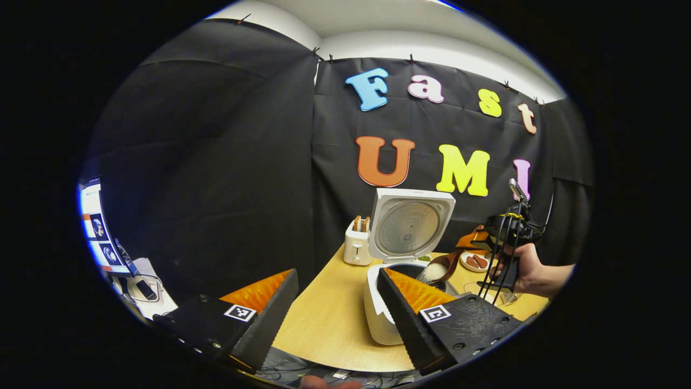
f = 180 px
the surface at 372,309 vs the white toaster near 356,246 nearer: the surface at 372,309
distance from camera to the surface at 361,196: 100.6 centimetres
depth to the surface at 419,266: 47.7 centimetres
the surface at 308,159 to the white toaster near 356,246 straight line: 60.1 centimetres
